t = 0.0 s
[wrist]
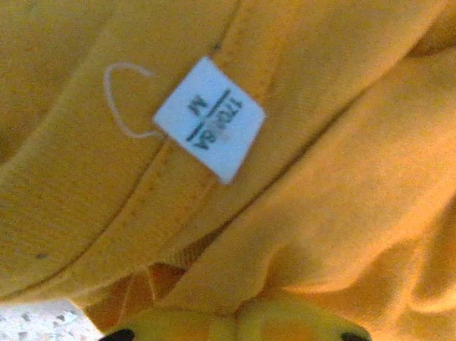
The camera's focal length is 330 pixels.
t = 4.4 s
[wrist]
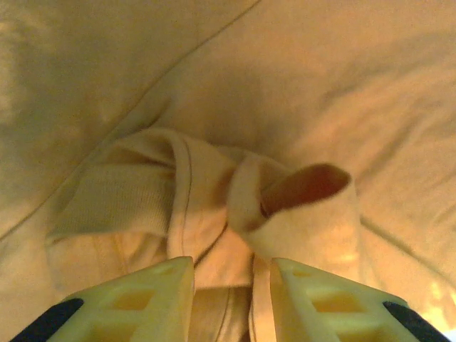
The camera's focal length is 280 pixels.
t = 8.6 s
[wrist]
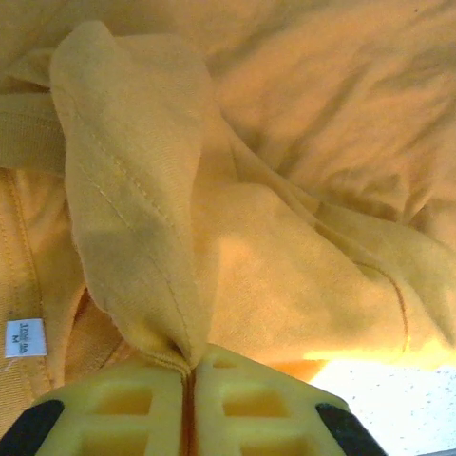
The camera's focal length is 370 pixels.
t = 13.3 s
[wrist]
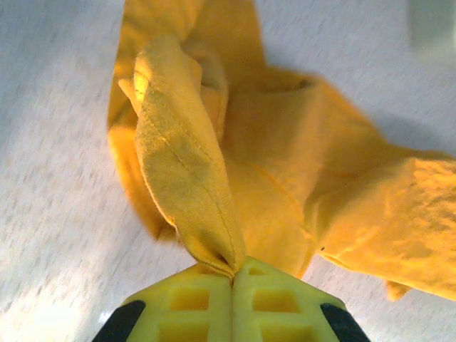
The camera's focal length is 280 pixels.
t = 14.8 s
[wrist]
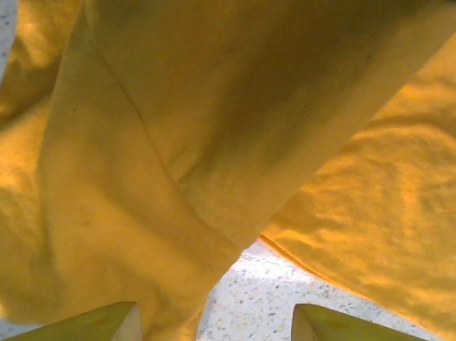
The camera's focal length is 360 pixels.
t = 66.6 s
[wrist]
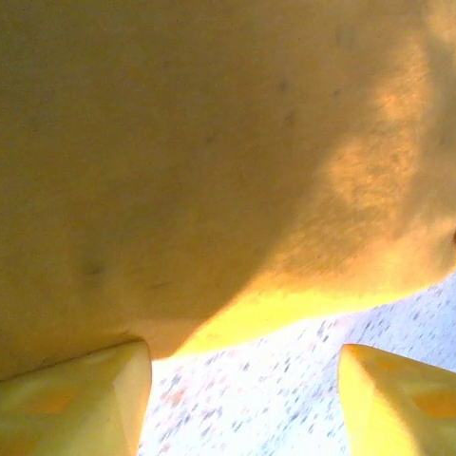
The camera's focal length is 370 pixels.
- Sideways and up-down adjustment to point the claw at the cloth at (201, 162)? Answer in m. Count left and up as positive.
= [0.009, 0.049]
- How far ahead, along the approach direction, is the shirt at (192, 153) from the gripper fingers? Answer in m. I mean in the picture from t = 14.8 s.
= 0.099
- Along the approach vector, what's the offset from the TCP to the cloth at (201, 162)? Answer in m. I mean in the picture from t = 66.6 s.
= 0.009
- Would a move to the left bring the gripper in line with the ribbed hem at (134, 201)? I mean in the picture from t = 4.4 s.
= yes
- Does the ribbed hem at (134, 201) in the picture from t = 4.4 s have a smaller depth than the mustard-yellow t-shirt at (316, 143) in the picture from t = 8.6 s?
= yes
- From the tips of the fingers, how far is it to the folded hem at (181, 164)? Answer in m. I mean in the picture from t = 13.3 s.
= 0.040
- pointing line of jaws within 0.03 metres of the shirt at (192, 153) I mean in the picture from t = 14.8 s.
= yes
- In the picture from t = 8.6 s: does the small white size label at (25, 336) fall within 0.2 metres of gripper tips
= yes
